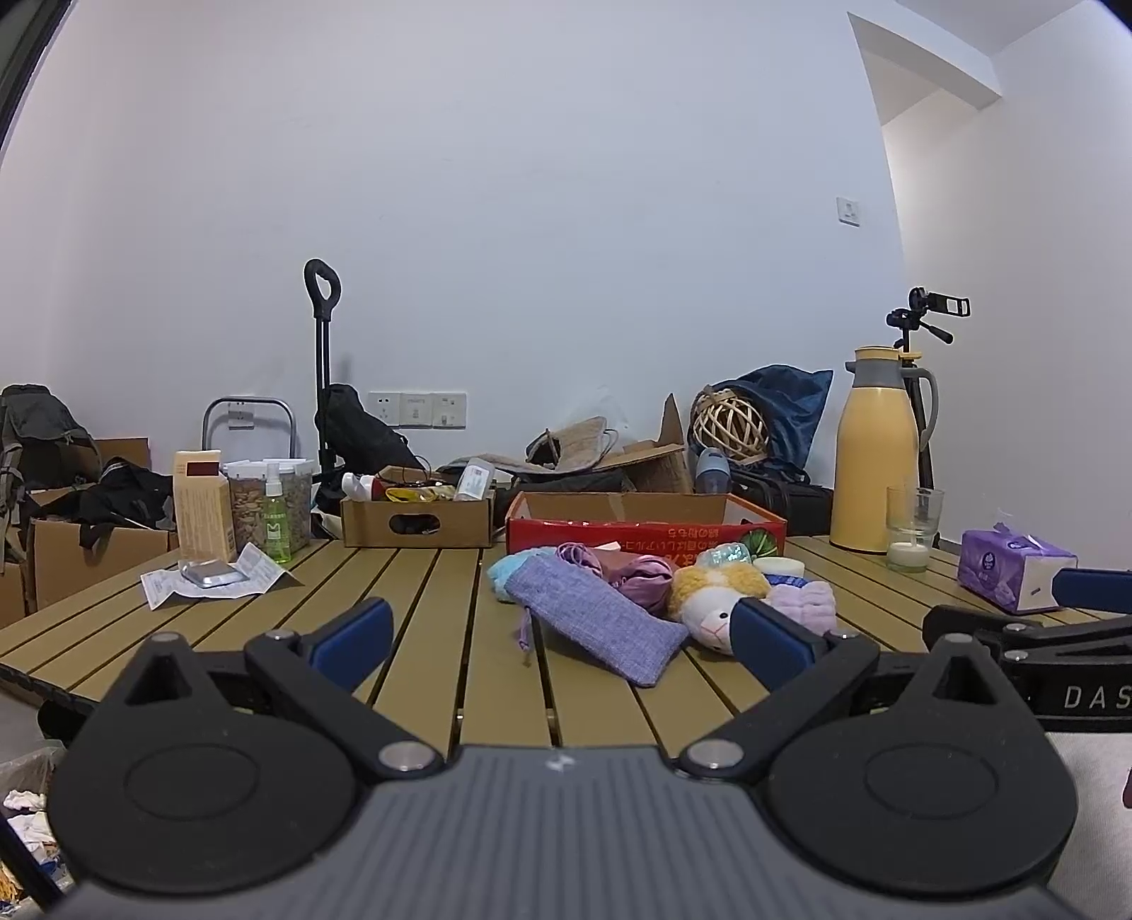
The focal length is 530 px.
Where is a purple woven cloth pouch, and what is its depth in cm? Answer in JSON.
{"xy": [559, 592], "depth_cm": 39.6}
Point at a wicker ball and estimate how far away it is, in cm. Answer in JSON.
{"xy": [729, 423], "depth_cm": 122.0}
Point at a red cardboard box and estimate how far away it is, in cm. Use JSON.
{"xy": [670, 525], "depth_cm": 57.8}
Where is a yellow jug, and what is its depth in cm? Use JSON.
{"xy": [878, 439], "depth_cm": 66.9}
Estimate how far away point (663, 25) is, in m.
1.239
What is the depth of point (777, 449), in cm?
118.8
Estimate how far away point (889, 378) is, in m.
0.676
